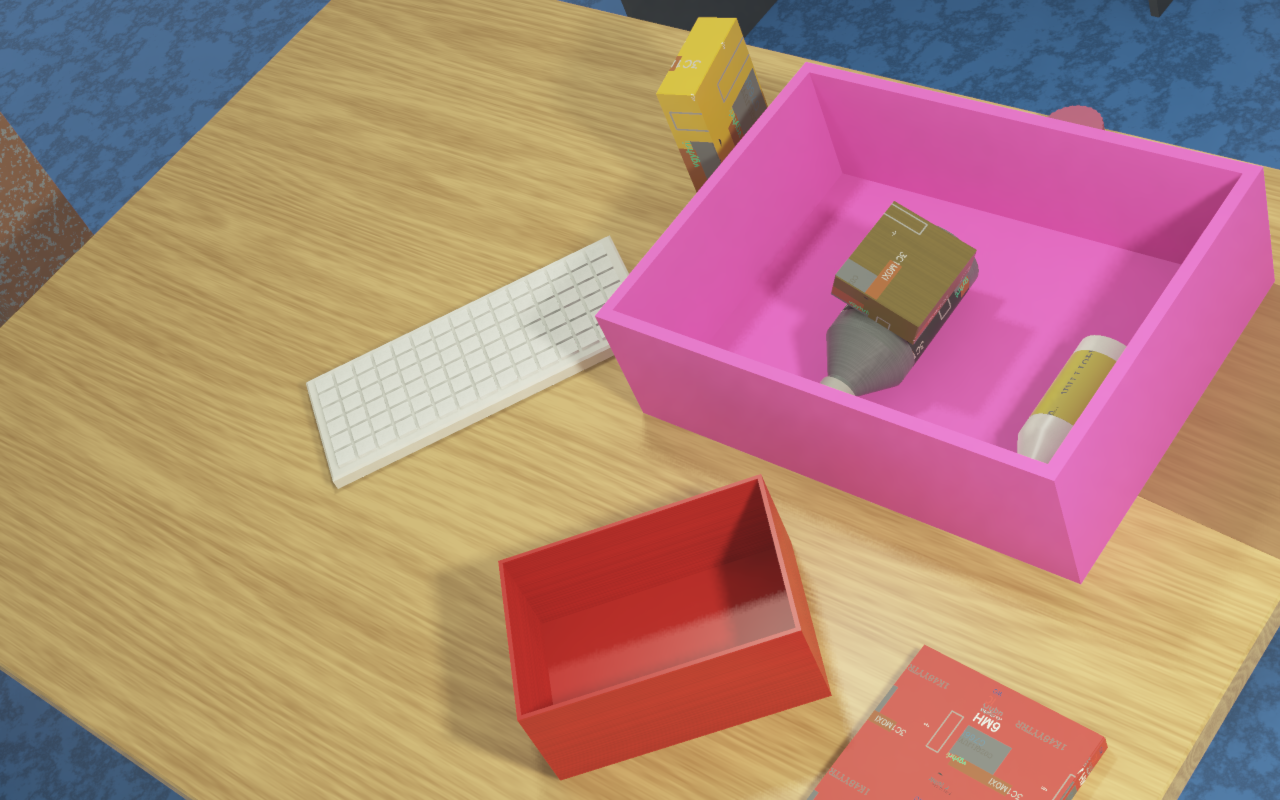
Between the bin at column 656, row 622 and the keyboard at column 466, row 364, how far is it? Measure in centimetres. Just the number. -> 34
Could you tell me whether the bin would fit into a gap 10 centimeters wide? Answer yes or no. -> no
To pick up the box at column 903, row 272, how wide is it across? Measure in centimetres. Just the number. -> 8
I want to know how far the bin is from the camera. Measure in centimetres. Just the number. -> 137
